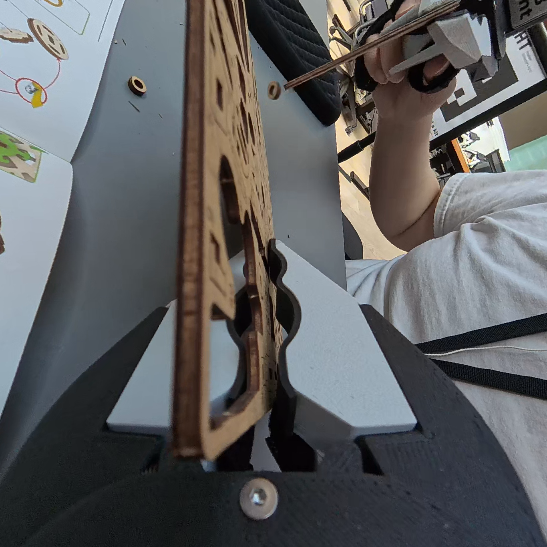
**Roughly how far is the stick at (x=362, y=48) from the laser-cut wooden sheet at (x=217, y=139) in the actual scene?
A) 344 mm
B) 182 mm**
B

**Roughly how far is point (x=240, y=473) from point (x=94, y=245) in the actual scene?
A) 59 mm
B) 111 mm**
B

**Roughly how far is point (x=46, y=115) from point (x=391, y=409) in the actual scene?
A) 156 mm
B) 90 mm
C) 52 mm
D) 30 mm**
A

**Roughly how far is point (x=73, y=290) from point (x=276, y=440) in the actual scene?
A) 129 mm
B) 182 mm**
A

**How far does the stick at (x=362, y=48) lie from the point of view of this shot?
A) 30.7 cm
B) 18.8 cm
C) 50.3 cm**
B

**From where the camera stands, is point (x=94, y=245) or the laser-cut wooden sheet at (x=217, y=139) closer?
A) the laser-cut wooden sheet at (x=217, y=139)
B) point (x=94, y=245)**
A

